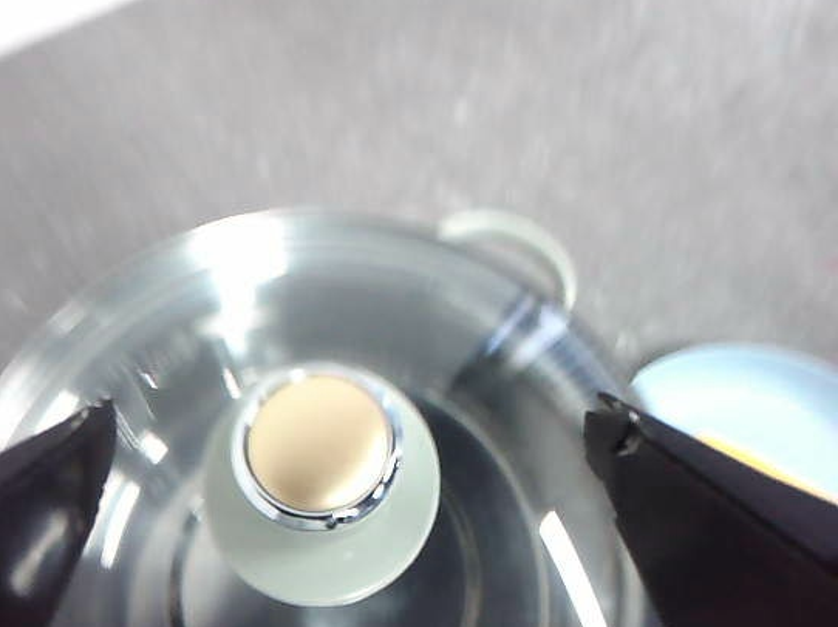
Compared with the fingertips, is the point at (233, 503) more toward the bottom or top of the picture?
The point at (233, 503) is nearer the bottom of the picture than the fingertips.
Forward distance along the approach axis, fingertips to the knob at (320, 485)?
3.8 centimeters from the fingertips.
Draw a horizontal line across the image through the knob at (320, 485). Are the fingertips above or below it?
In the image, the fingertips are above the knob at (320, 485).
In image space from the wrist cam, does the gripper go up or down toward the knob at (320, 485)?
Needs to go down.
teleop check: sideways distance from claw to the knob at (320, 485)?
Maybe 0.9 centimeters left.
